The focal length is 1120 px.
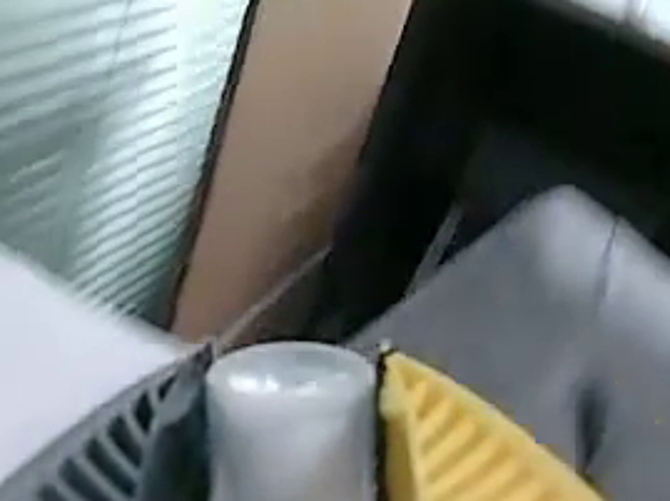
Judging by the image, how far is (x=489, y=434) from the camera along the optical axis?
0.109 metres

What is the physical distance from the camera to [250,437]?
4.68 inches

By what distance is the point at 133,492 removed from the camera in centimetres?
10.0

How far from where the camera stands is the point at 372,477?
12.3 cm

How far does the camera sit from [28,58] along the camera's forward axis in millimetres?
763

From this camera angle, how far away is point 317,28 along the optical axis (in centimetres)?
116.8

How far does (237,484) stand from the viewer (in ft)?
0.395

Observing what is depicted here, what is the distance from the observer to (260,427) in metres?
0.119

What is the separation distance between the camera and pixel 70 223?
897mm
